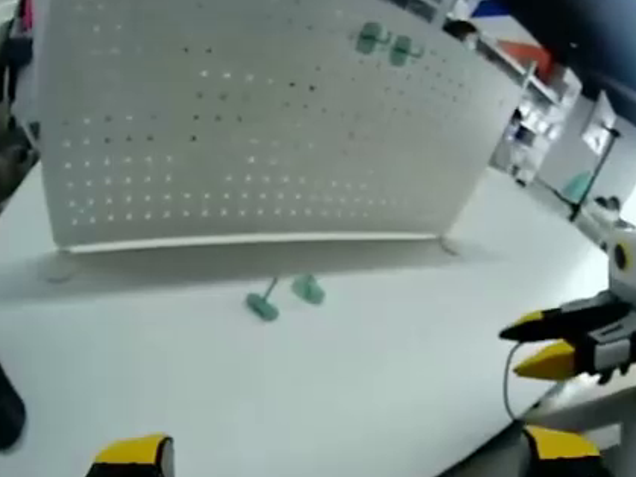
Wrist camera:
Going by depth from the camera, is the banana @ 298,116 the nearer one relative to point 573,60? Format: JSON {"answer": null}
Where in the image do you see a panel, and how far from the camera (in centimeters)? Format: JSON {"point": [387, 44], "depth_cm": 36}
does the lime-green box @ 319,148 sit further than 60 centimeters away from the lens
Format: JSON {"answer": null}
